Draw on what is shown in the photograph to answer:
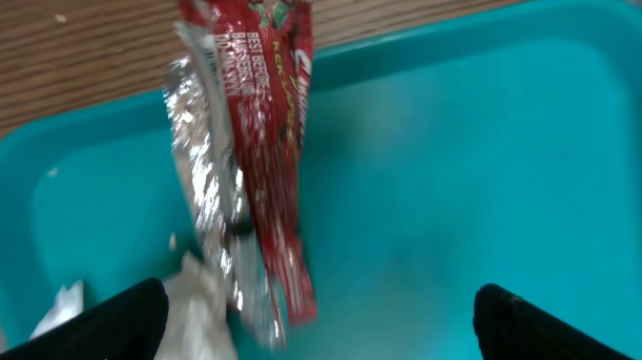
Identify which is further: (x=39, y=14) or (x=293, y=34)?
(x=39, y=14)

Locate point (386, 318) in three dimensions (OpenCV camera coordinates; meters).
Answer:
(0.031, 0.067, 0.164)

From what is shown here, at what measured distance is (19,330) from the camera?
0.15 metres

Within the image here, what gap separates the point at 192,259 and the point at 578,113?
185 mm

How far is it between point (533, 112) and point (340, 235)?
102 millimetres

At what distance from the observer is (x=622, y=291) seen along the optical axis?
0.16 metres

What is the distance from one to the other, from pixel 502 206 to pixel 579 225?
38mm

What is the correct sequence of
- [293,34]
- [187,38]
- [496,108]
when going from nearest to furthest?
[187,38] < [293,34] < [496,108]

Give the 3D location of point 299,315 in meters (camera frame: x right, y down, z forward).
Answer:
(-0.009, 0.059, 0.149)

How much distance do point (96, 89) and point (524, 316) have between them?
181mm

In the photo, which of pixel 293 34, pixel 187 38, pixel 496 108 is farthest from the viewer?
pixel 496 108

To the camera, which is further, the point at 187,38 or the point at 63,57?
the point at 63,57

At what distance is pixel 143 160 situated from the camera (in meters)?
0.15

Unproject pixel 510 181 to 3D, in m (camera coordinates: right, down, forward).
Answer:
(0.086, 0.000, 0.154)

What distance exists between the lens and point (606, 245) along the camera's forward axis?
158 millimetres

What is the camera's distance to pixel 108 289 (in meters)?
0.16

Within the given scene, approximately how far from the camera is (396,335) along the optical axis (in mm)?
165

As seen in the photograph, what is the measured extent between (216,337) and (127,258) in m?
0.06

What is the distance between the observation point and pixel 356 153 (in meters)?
0.15

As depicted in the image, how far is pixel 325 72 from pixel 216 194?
0.226ft

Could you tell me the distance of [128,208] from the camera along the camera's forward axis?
0.16 metres

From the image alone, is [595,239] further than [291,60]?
Yes

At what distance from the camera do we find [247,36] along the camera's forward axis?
98mm
